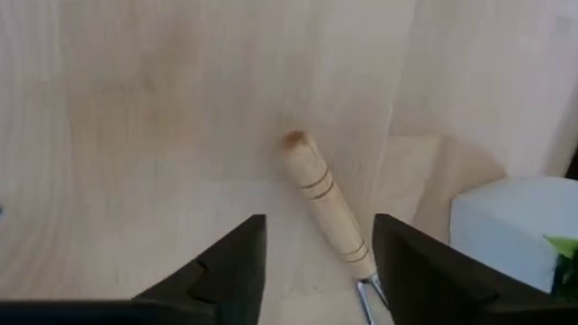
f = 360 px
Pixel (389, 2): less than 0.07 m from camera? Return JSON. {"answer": false}
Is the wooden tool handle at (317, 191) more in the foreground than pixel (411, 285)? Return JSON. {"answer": false}
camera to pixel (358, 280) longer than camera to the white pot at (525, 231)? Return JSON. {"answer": true}
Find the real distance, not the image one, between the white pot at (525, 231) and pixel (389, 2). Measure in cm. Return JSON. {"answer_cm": 12.0}
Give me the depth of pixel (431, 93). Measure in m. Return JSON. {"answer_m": 0.185}
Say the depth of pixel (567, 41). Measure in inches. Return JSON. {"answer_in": 8.4}
